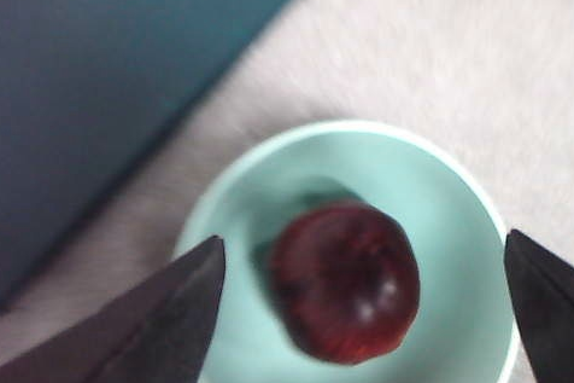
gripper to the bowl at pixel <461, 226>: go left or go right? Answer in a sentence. Aligning the TCP with the bowl at pixel <461, 226> requires a shift to the right.
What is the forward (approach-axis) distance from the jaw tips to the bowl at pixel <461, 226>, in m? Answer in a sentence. For the fingertips to be even with the bowl at pixel <461, 226>, the arm must advance 0.089m.
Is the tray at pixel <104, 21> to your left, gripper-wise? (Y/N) Y
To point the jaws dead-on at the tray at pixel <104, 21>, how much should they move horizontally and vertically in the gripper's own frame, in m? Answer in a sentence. The sideways and vertical offset from the gripper's axis to the tray at pixel <104, 21> is 0.129m left and 0.021m up.
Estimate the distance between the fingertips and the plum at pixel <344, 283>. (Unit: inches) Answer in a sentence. The distance from the fingertips to the plum at pixel <344, 283> is 2.7in.
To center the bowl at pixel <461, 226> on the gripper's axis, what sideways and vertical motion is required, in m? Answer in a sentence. Aligning the claw with the bowl at pixel <461, 226> in gripper coordinates takes 0.037m right and 0.050m down.
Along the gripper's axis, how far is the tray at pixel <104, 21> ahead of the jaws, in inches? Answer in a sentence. Counting only the direction the gripper points, the tray at pixel <104, 21> is ahead of the jaw tips by 6.4in.
